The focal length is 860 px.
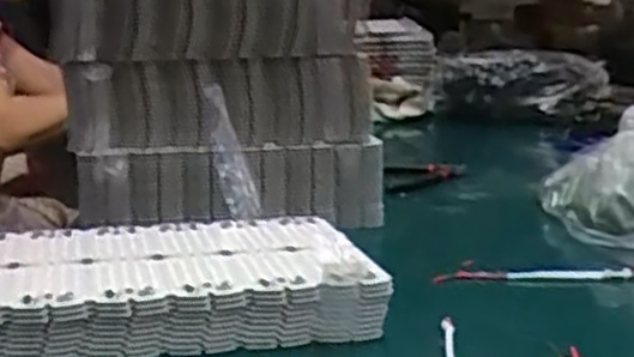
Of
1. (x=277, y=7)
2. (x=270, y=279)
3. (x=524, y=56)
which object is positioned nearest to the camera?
(x=270, y=279)

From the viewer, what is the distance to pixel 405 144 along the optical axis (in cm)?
155.2

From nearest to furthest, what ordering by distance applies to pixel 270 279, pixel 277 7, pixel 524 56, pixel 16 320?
pixel 16 320, pixel 270 279, pixel 277 7, pixel 524 56

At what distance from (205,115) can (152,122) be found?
0.165 ft

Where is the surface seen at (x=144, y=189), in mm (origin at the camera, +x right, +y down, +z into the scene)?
(-165, 11, 819)

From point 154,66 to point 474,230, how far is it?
36.6 centimetres

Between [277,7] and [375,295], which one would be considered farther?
[277,7]

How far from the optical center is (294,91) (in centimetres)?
83.6

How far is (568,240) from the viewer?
0.828m

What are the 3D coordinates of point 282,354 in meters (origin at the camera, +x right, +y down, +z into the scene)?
(-0.023, 0.114, 0.560)

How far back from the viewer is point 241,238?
2.227 feet

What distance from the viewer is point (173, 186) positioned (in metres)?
0.819

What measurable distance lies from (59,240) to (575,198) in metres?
0.521

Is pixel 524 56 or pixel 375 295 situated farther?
pixel 524 56

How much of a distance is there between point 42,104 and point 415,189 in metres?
0.634

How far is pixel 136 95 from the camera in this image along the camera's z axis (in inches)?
31.67

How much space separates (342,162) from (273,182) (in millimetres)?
72

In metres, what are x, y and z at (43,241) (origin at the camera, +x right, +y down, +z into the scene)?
(-0.208, 0.048, 0.651)

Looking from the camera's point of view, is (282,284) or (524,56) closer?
(282,284)

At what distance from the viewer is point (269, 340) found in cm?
56.2

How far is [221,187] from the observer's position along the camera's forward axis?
82.3cm

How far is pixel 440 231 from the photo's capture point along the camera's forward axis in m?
0.901

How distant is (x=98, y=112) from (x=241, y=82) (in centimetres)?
13.7
